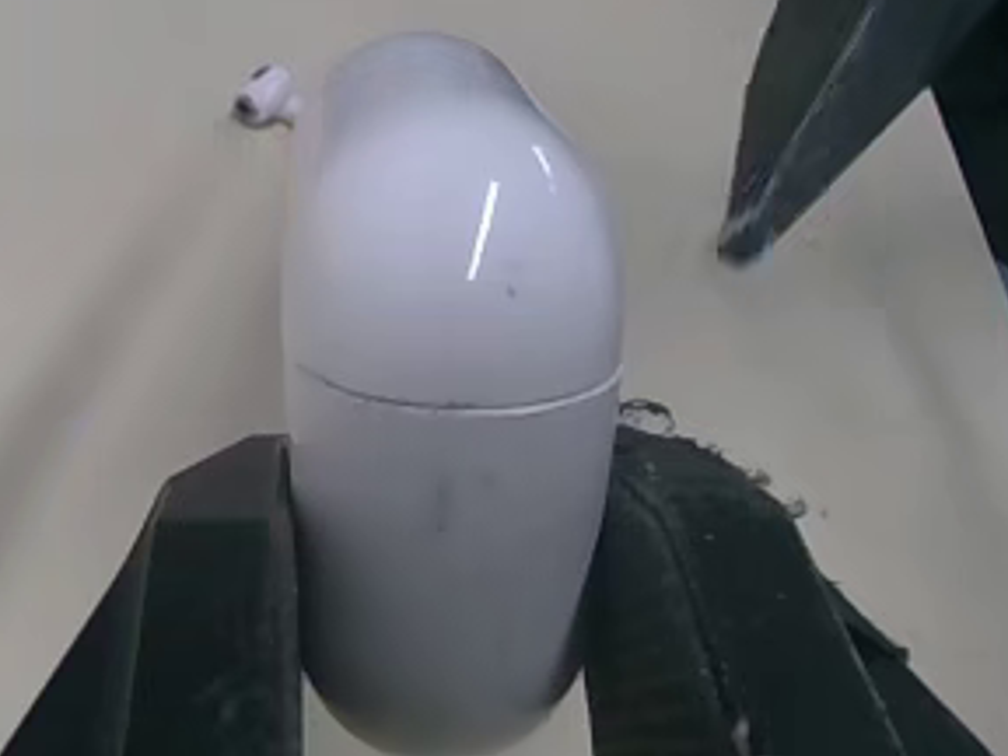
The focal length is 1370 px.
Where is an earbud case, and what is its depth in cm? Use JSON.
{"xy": [446, 470], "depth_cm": 7.5}
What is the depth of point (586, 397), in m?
0.077
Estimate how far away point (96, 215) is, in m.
0.309
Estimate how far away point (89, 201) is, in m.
0.315
